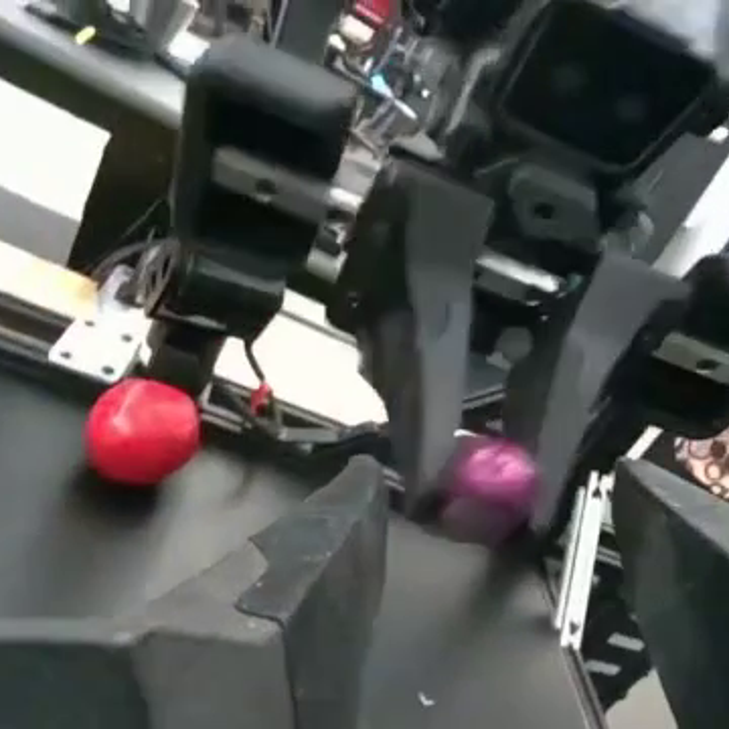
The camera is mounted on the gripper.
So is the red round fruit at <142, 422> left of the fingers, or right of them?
left
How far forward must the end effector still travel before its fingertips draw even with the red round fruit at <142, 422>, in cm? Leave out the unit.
28.0
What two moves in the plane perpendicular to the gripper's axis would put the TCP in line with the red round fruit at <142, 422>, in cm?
20.1 left, 11.6 down
